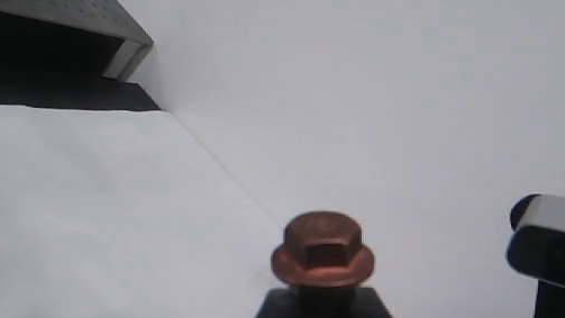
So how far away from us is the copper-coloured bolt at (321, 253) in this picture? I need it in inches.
4.0 in
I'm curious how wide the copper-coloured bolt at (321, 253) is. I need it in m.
0.018 m
